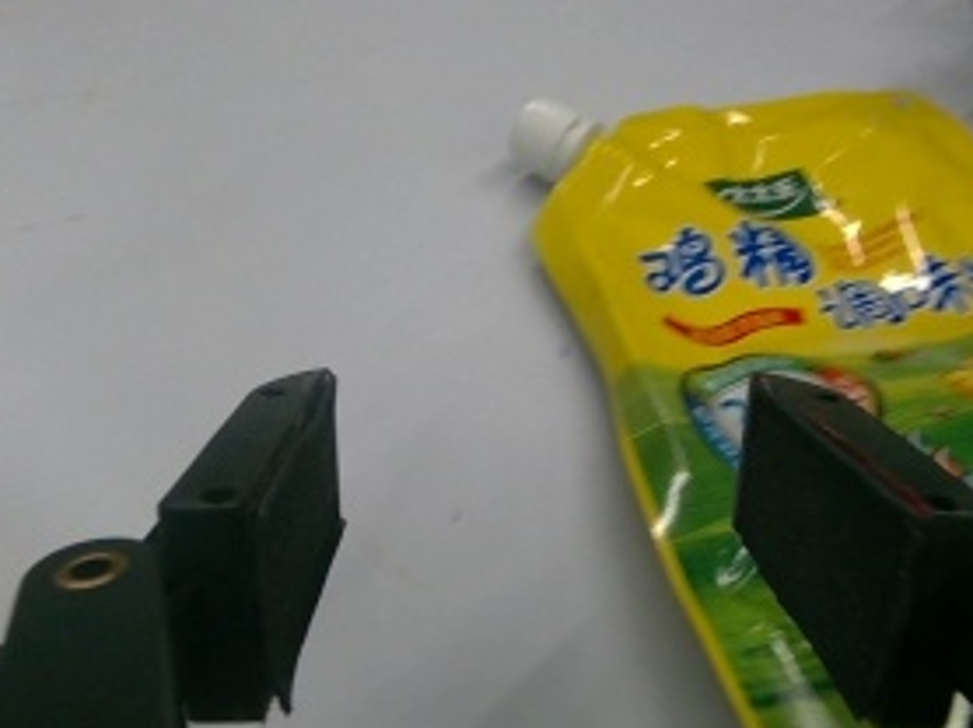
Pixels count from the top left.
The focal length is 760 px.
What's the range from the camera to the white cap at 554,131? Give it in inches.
About 8.5 in from the camera.

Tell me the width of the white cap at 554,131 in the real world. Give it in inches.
That'd be about 0.9 in.

